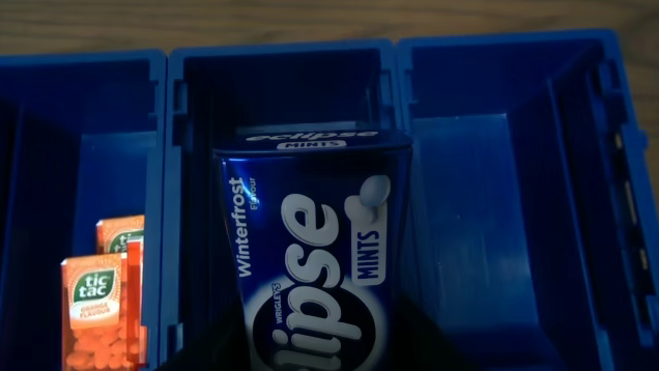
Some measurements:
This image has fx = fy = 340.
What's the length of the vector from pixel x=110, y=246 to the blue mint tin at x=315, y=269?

177 millimeters

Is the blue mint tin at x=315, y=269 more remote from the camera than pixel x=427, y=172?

no

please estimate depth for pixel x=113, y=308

172 millimeters

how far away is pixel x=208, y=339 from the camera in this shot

65 millimeters

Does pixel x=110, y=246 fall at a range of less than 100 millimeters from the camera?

no

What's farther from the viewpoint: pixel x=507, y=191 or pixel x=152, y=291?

pixel x=507, y=191

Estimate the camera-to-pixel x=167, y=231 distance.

134 millimeters

